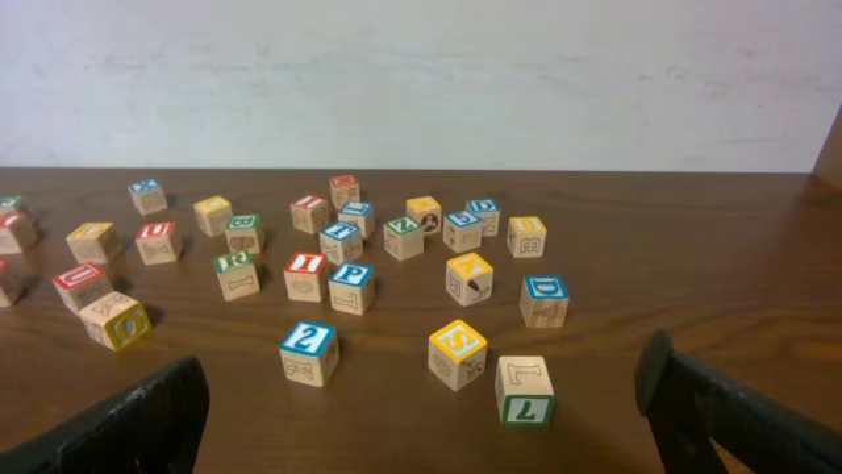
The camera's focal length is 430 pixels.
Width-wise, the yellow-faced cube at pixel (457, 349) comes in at 4.1cm.
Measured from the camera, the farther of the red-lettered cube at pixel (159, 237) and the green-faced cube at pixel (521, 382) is the red-lettered cube.
